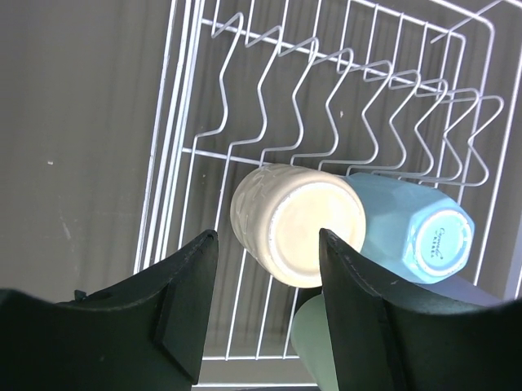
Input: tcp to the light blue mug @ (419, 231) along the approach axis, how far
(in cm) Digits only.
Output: 3.8
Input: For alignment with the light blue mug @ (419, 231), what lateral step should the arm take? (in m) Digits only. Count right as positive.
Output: 0.102
